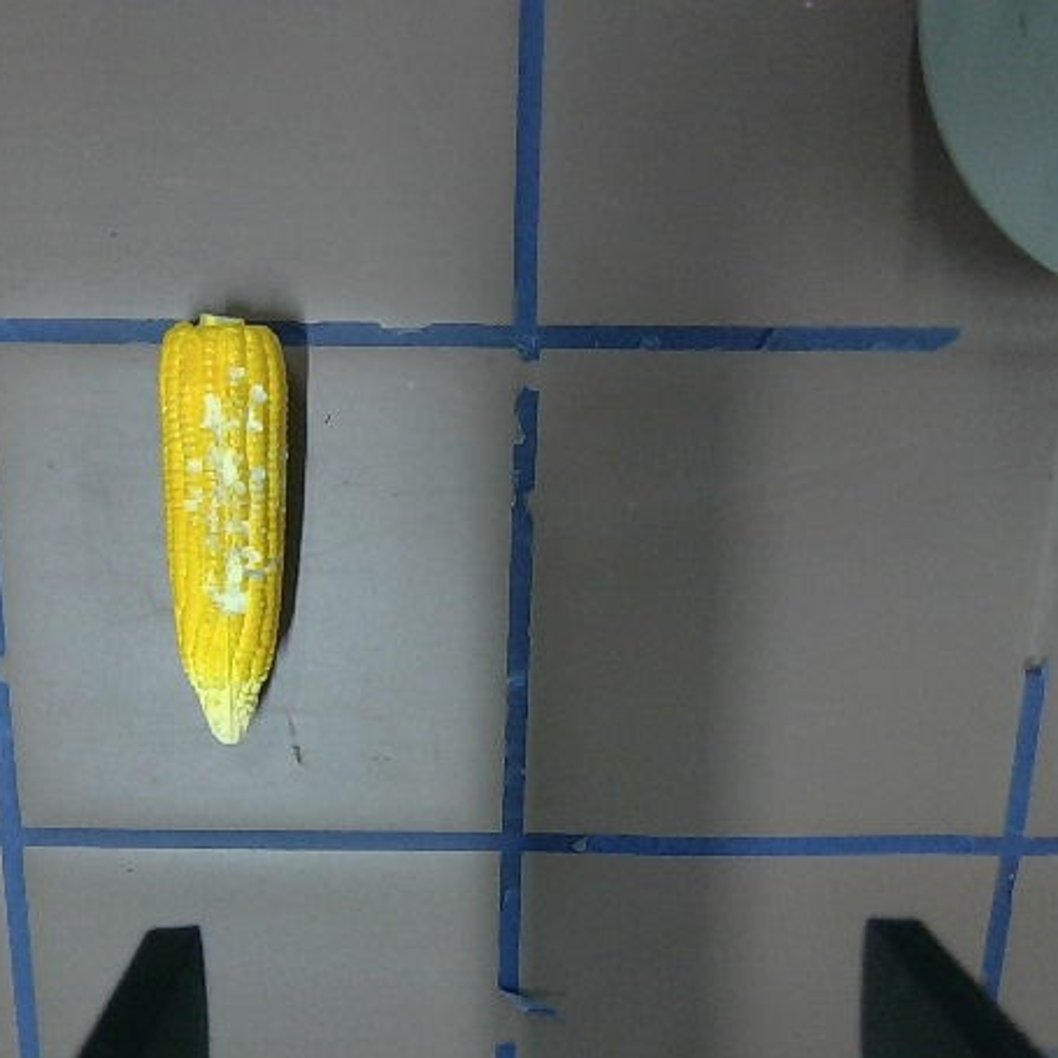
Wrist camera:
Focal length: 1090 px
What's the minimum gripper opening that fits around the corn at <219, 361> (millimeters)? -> 48 mm
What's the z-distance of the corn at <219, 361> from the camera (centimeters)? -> 42.0 cm
